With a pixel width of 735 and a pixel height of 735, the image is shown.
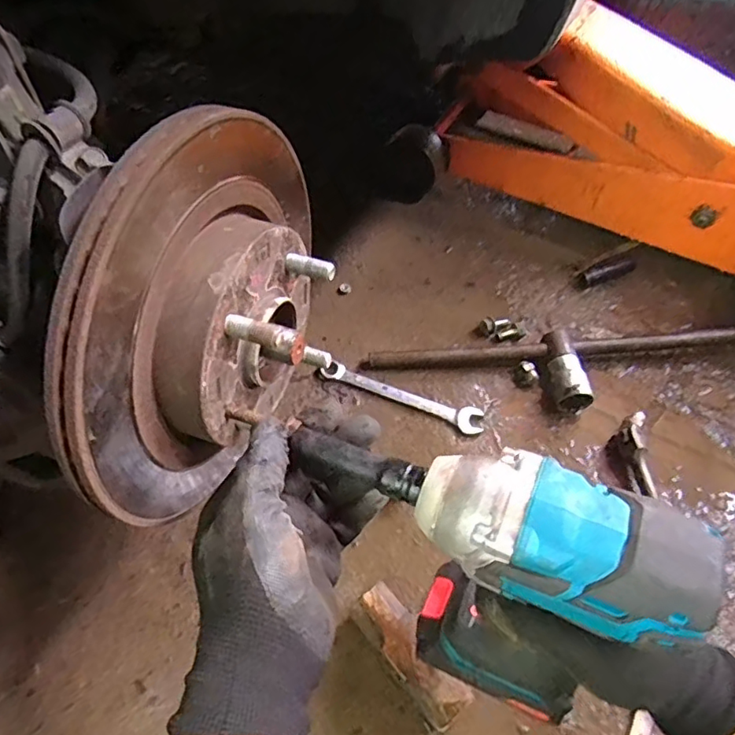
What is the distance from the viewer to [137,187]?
243mm

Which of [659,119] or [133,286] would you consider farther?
[659,119]

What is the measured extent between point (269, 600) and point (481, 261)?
638 mm

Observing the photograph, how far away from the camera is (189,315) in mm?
286

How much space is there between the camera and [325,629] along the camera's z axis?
0.270 meters

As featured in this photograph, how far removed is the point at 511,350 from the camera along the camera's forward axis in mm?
691

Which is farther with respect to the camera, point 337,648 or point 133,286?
point 337,648

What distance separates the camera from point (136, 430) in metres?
0.289

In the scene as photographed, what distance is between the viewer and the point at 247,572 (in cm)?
24.6

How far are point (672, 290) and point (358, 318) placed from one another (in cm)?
42.0

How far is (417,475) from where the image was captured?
0.935 feet

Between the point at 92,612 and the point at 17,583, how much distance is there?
0.280 feet

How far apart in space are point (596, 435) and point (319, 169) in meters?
0.564

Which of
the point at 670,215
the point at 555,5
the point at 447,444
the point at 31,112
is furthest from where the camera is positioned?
the point at 670,215

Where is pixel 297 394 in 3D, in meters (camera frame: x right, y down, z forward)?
(-0.084, 0.033, 0.679)

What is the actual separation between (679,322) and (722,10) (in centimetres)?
49.6

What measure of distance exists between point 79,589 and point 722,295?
0.845 metres

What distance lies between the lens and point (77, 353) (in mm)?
235

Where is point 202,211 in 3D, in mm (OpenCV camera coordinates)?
(-85, -80, 290)

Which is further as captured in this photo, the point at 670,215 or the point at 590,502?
the point at 670,215

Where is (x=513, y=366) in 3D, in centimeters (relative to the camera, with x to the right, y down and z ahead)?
(18.1, -0.1, 69.9)

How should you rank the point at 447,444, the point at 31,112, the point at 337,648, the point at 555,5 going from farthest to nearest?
the point at 447,444 → the point at 337,648 → the point at 555,5 → the point at 31,112

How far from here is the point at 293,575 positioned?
0.253 metres
